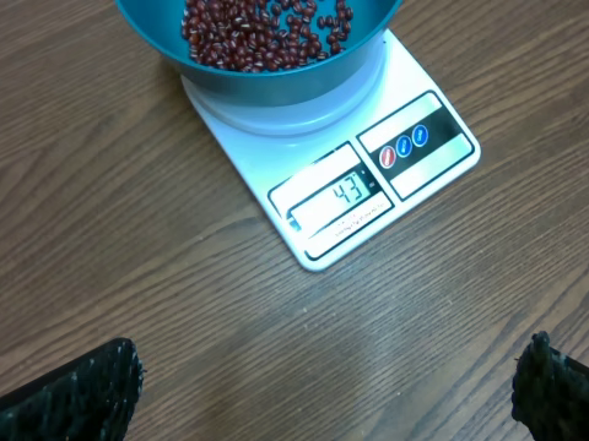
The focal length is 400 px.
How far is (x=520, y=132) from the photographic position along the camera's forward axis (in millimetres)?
285

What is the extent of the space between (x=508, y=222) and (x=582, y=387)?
22.5cm

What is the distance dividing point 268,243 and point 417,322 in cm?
11.4

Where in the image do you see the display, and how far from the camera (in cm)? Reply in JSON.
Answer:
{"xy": [336, 195], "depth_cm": 26.4}

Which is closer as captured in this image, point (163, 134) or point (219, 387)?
point (219, 387)

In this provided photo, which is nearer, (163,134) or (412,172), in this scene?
(412,172)

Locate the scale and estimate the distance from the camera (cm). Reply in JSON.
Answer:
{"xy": [433, 159], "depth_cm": 26.8}

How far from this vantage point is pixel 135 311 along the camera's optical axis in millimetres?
275

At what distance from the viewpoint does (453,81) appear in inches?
11.83

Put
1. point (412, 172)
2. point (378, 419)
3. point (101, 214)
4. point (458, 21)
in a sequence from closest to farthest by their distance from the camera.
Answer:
point (378, 419), point (412, 172), point (101, 214), point (458, 21)

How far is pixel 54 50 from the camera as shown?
13.14 inches

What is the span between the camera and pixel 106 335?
272 mm

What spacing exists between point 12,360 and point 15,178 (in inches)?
5.00

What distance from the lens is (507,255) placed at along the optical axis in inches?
10.37

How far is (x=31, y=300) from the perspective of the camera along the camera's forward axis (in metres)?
0.282

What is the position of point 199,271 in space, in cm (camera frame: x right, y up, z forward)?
(-6.3, -3.5, 27.8)

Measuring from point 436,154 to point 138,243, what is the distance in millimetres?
215

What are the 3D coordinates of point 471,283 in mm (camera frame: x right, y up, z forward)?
(121, -43, 261)

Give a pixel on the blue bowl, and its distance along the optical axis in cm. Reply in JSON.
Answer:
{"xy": [273, 85], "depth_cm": 20.8}

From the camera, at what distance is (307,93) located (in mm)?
234
